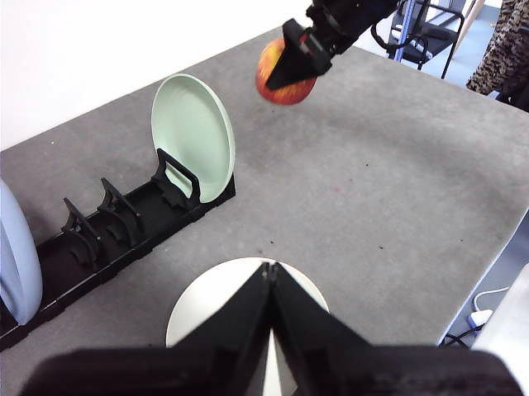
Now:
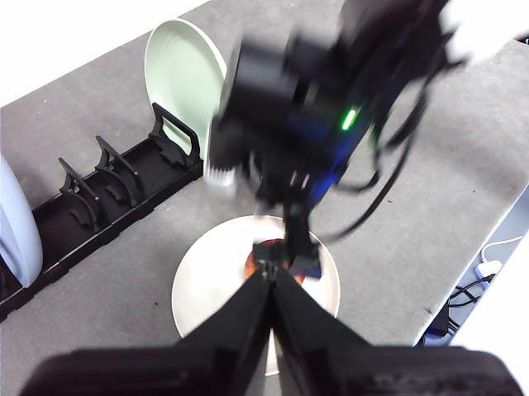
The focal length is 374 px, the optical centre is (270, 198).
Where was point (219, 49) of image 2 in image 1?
[222, 100]
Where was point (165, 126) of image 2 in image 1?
[168, 170]
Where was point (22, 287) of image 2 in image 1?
[18, 325]
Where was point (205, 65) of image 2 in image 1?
[209, 116]
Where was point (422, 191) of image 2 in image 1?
[412, 239]
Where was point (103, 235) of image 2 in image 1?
[102, 274]
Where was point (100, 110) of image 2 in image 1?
[105, 154]
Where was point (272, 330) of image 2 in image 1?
on the gripper
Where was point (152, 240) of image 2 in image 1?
[149, 280]
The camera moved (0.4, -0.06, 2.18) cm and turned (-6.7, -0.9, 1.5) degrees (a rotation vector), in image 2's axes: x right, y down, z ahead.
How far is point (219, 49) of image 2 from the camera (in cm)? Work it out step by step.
In image 1: (222, 100)
Lens distortion: small
Without the rotation = (222, 100) rotated by (6.7, 0.9, -1.5) degrees = (223, 53)
Shift in x = 223 - 219 = 4 px, too small to triangulate
Estimated depth: about 79.2 cm
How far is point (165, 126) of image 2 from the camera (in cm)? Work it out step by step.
In image 1: (168, 170)
Lens distortion: small
Without the rotation = (168, 170) rotated by (6.7, 0.9, -1.5) degrees = (171, 128)
Shift in x = 171 - 165 = 6 px, too small to triangulate
Estimated depth: about 61.2 cm
